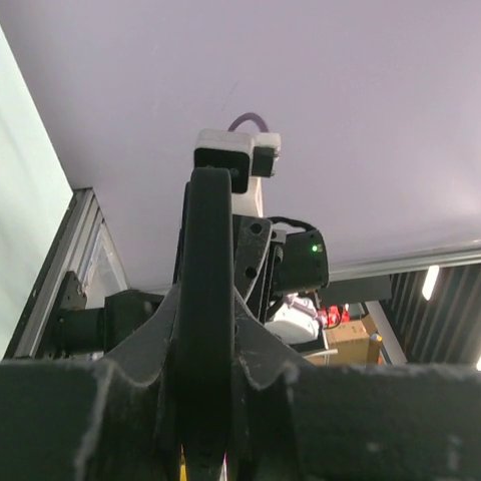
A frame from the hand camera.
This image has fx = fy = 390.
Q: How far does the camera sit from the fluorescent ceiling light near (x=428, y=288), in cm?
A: around 377.6 centimetres
